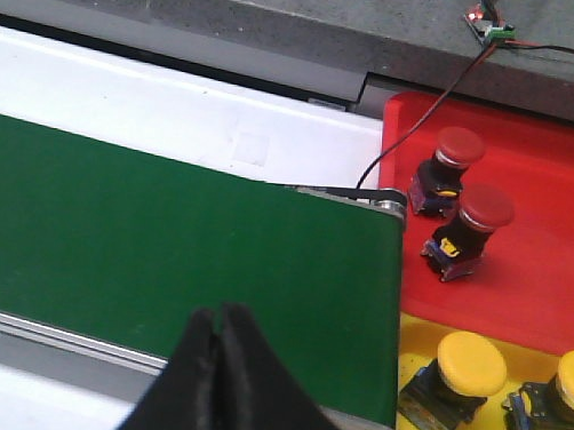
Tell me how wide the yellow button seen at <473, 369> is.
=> 3.5 centimeters
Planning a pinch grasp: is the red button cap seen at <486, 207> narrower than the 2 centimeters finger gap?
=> nope
